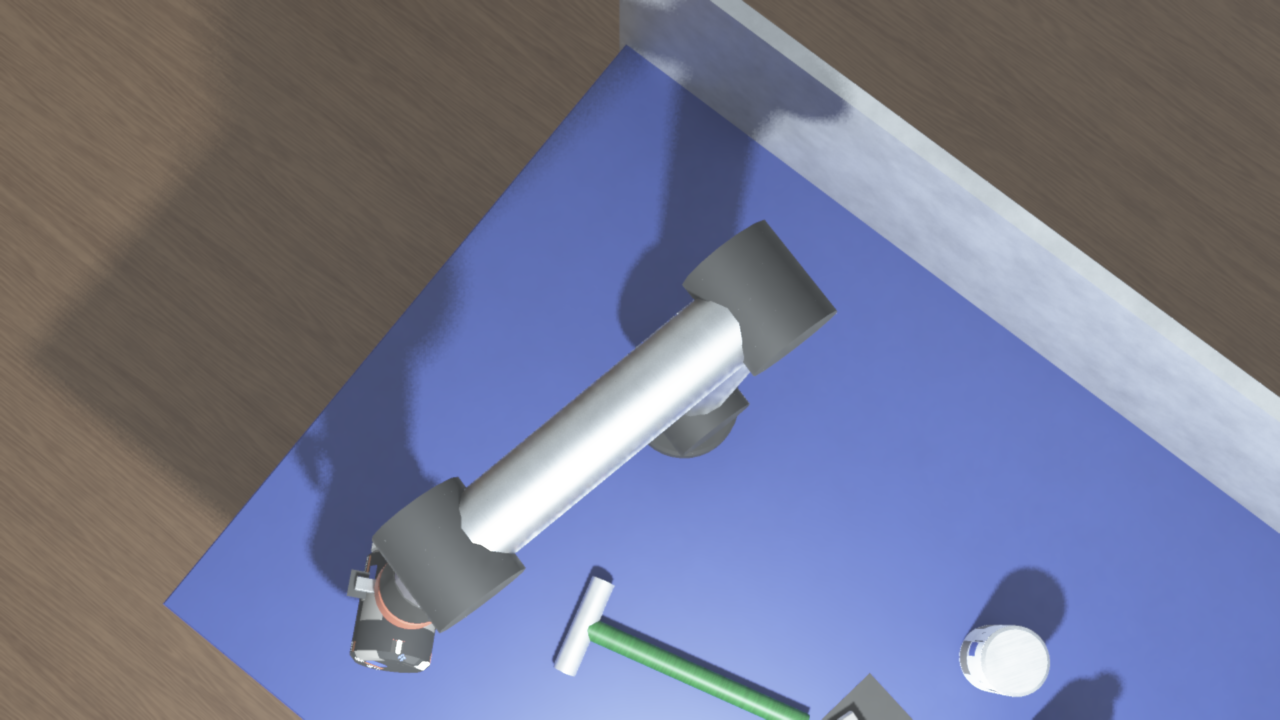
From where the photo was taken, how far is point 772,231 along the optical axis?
1315mm

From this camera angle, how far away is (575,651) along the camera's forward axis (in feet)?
5.430

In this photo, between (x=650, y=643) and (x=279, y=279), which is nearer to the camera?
(x=650, y=643)

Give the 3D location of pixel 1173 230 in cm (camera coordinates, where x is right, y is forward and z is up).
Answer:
(90.3, 251.2, 21.9)

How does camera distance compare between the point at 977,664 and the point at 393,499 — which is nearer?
the point at 977,664

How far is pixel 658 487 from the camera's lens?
1.713 m

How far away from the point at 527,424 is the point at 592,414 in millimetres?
436

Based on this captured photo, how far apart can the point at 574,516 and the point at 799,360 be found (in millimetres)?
320

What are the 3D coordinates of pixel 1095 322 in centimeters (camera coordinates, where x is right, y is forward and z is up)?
(47.5, 154.8, 3.9)

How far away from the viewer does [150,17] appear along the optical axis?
100.50 inches

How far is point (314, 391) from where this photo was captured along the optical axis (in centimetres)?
244.7

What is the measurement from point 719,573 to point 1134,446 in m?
0.507

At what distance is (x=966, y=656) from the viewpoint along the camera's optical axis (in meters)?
1.647

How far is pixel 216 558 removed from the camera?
1.693 m

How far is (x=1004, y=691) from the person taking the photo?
1573mm

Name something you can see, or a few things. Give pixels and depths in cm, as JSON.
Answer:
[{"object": "hammer", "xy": [658, 659], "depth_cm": 165.6}]

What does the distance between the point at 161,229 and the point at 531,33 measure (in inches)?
27.89
